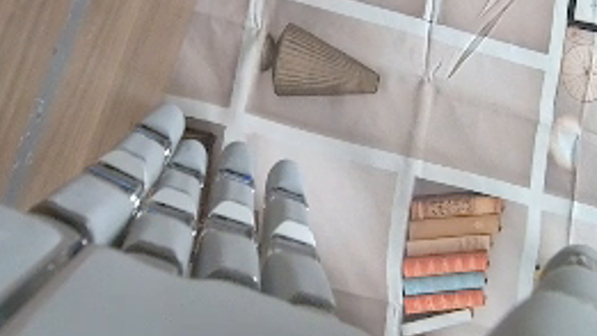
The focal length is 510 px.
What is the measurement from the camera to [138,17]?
0.383m

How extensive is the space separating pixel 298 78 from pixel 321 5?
0.084m

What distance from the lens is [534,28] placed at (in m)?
0.602

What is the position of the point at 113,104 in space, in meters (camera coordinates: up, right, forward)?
(0.045, -0.141, 0.386)

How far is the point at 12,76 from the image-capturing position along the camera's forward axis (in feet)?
0.780

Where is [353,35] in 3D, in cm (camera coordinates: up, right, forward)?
(14.1, 6.3, 58.1)

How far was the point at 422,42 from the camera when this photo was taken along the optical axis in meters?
0.588

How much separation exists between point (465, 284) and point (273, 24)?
1.145ft

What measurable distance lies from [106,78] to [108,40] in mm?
29

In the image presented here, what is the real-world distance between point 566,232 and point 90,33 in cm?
54.2

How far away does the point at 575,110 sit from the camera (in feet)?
1.974

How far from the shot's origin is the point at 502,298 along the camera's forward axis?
1.907 feet

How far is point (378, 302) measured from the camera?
0.552 meters

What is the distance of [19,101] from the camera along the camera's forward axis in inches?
9.87

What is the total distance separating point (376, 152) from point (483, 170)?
128 mm

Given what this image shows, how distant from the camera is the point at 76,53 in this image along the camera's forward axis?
296 millimetres

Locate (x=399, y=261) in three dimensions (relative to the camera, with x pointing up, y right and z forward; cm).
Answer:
(-9.6, 11.3, 56.8)
